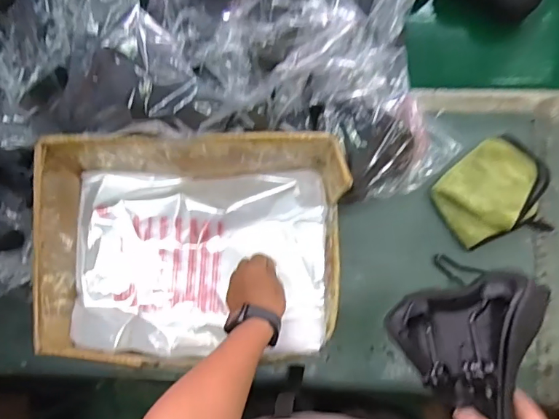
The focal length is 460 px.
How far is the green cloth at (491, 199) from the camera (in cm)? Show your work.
Endpoints: (432, 203), (550, 174)
Physical size ≈ 20.5 cm
Size in pixels = sqrt((550 - 432)^2 + (203 - 174)^2) = 122 px
Depth = focal length * physical size / size in pixels = 460 * 20.5 / 122 = 77.3 cm
